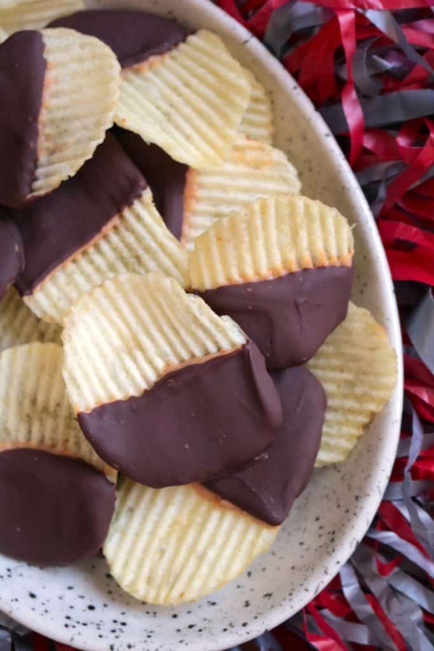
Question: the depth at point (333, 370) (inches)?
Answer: 12.5 inches

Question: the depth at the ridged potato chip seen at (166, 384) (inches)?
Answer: 11.3 inches

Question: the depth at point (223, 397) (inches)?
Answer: 11.3 inches

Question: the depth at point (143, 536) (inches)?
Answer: 12.0 inches

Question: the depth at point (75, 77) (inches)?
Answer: 11.6 inches

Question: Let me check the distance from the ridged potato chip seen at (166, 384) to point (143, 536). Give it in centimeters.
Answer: 4.6 centimeters

